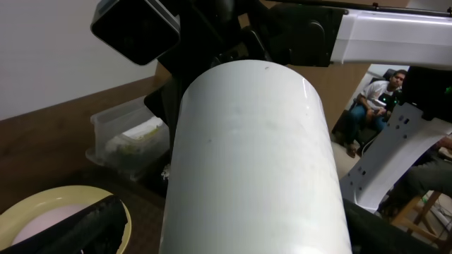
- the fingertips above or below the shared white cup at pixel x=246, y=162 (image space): Below.
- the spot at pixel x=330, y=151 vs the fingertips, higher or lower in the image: Higher.
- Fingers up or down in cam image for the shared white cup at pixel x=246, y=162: Up.
